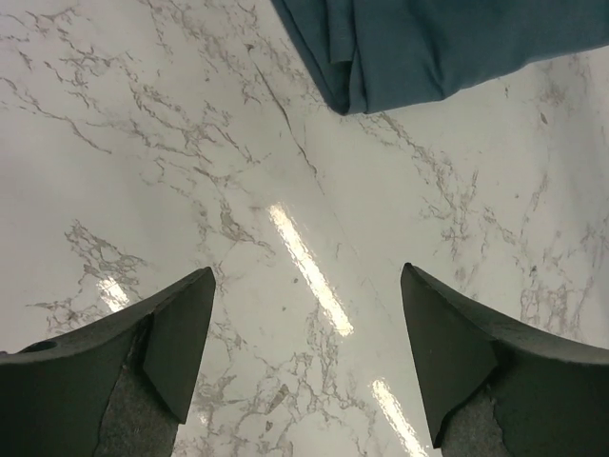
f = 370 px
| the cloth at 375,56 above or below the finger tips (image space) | Above |
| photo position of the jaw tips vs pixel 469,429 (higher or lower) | Higher |
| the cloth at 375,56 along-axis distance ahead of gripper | 178 millimeters |
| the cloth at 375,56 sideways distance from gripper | Right: 48 millimeters |
